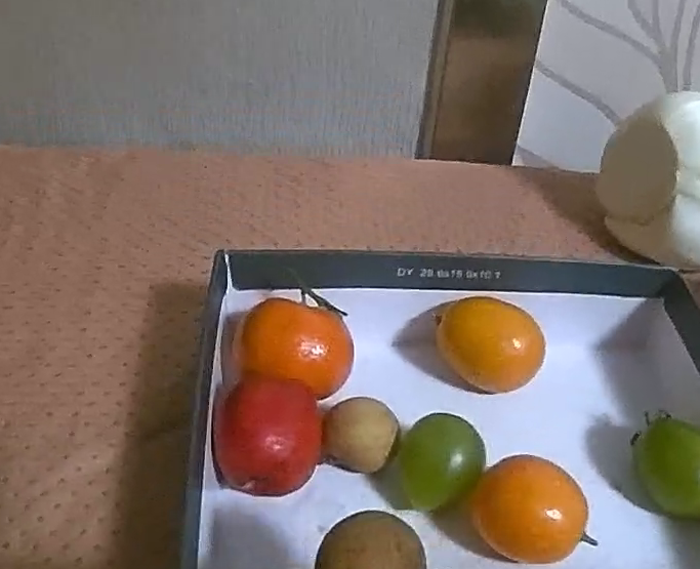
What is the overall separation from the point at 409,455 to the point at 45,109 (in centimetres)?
32.1

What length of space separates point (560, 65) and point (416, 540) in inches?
16.18

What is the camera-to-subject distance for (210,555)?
0.202 m

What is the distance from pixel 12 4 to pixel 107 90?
0.251 ft

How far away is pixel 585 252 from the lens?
0.344 m

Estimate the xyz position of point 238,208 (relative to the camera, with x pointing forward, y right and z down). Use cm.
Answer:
(34.8, -5.1, -3.5)

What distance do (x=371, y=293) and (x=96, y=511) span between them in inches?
4.60

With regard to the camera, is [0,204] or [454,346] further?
[0,204]

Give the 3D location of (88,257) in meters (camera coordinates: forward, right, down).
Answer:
(0.311, -0.109, -0.014)

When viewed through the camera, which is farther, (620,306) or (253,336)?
(620,306)

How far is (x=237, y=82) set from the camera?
422 millimetres

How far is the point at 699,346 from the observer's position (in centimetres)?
25.0

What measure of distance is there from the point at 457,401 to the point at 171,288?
12.1 cm

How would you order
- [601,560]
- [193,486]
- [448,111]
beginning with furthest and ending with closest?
[448,111] > [601,560] > [193,486]

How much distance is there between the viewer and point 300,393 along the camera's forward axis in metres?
0.220

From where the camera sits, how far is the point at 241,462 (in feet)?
0.684

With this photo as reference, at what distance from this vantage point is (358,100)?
0.435m

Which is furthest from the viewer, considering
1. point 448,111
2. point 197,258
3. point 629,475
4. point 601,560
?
point 448,111

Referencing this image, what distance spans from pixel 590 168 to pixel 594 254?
0.211 meters

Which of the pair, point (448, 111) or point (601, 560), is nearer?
point (601, 560)

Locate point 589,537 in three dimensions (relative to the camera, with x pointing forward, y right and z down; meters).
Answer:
(0.201, 0.068, 0.070)

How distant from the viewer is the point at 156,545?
0.677 feet

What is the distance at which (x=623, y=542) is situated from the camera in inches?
8.51
